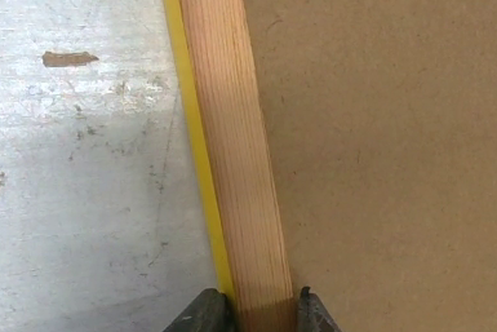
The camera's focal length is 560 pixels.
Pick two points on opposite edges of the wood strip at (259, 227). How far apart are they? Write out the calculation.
True span ~ 1.5 cm
Edge pixels: (224, 234), (280, 224)
Span in the image = sqrt((280 - 224)**2 + (234 - 224)**2) = 57 px
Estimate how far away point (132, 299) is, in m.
0.15
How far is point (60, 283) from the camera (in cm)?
14.2
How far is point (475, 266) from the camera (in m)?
0.17
